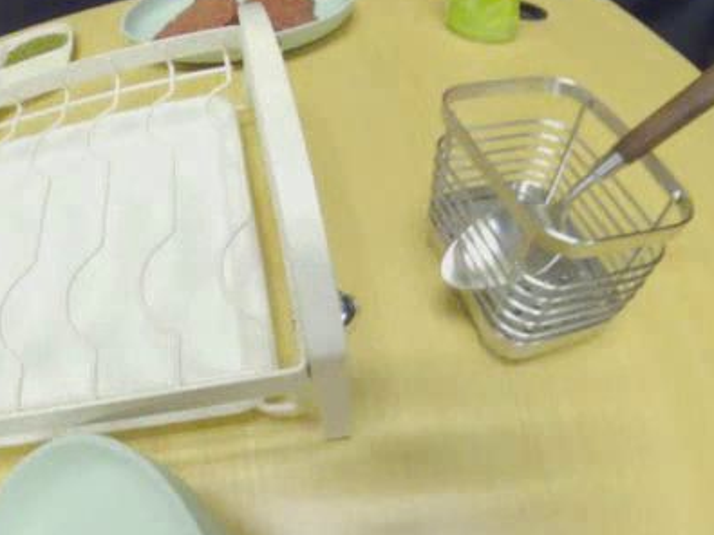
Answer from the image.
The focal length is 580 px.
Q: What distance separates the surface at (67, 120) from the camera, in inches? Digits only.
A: 15.5
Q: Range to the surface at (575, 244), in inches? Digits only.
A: 7.3
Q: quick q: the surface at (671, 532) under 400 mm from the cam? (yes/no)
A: Yes
